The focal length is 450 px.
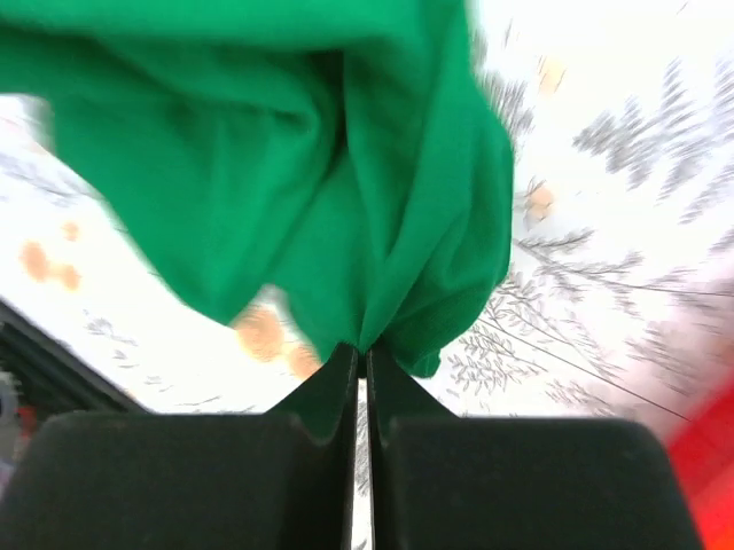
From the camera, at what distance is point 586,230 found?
213 millimetres

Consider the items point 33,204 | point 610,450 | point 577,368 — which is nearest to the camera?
point 610,450

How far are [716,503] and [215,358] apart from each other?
0.280 m

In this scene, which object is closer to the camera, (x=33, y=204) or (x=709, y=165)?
(x=709, y=165)

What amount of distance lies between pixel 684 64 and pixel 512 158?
3.02 inches

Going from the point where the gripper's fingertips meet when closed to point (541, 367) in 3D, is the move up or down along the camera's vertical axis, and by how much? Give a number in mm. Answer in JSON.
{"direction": "down", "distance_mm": 26}

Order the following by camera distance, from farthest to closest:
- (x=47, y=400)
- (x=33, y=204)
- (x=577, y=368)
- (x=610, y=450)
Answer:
(x=47, y=400)
(x=33, y=204)
(x=577, y=368)
(x=610, y=450)

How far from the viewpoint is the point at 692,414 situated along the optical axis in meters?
0.214

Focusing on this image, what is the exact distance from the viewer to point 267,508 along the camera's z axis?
0.031 meters

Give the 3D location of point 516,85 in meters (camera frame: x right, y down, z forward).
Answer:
(0.070, -0.092, 0.211)

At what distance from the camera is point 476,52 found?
0.214 meters

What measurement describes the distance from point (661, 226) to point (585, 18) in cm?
9.8

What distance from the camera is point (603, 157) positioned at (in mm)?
204

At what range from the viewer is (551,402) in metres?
0.237

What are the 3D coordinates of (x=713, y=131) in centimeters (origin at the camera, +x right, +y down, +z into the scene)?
(14.6, -6.3, 18.8)

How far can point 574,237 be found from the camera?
0.709 feet

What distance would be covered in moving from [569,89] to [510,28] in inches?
1.56

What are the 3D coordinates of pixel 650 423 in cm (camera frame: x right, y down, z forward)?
(14.1, 7.1, 22.1)

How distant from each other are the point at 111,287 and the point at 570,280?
31.4 centimetres

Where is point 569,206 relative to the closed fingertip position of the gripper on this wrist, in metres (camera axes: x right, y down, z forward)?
(0.098, -0.054, 0.065)

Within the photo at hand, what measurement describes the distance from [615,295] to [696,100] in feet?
0.294

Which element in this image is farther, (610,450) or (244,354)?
(244,354)

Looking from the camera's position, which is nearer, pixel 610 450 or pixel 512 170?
pixel 610 450

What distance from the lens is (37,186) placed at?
34.1 centimetres

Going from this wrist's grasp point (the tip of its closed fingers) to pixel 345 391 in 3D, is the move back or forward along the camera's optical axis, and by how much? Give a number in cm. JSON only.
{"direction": "back", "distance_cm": 5.7}

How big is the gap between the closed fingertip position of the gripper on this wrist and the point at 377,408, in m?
0.067

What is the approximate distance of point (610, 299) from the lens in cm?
21.6
